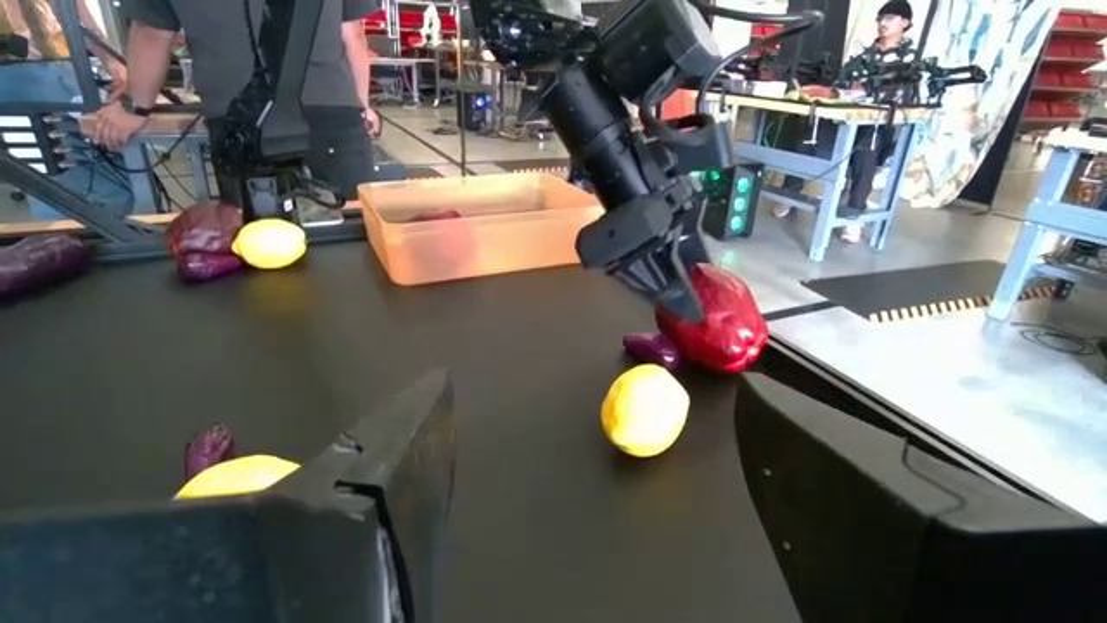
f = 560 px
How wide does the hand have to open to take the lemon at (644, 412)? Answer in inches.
2.2 in.
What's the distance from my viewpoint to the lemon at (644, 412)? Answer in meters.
0.337 m.
